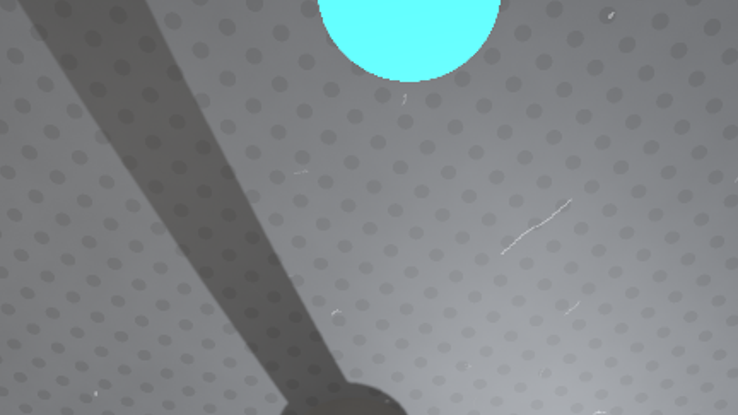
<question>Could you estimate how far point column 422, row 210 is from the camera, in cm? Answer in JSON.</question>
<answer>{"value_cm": 40}</answer>
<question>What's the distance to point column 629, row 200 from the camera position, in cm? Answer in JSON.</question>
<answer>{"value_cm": 39}</answer>
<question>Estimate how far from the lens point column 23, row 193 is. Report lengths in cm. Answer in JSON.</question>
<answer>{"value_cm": 41}</answer>
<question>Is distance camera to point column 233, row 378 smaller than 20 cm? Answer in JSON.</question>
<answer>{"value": false}</answer>
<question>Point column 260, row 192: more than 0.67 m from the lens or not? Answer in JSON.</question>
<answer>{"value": false}</answer>
